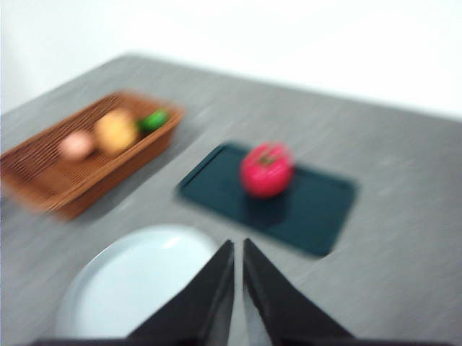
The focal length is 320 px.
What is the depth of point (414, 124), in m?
0.65
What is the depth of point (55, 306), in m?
0.40
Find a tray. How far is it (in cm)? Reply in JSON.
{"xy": [47, 183], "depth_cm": 57.0}
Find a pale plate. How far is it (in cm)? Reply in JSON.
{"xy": [135, 275], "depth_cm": 42.3}
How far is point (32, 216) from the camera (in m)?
0.52
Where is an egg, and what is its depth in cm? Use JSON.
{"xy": [77, 145], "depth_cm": 58.5}
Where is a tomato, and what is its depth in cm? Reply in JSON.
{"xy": [267, 167], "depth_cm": 47.6}
